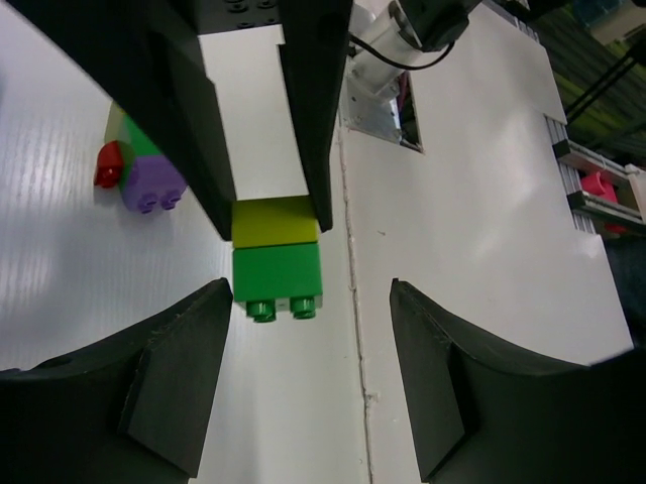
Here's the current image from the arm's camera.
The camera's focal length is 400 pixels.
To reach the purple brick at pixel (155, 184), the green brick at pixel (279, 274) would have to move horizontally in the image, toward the left.
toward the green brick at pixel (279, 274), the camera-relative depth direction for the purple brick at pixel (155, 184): closer
